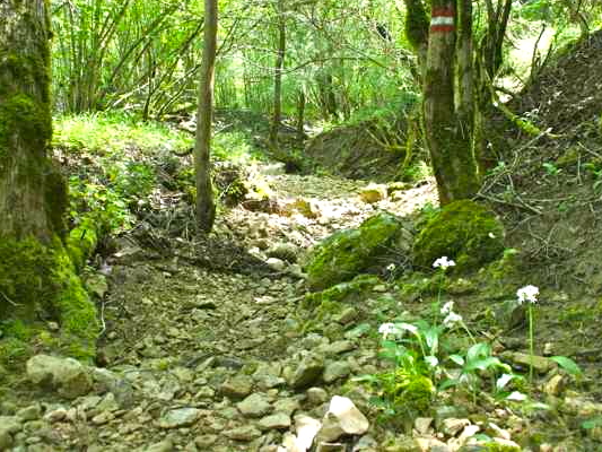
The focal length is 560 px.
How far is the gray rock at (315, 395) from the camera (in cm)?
264.3
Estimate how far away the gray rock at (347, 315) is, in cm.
358.6
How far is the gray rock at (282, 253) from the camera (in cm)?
595.7
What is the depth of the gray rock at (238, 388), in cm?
282.2
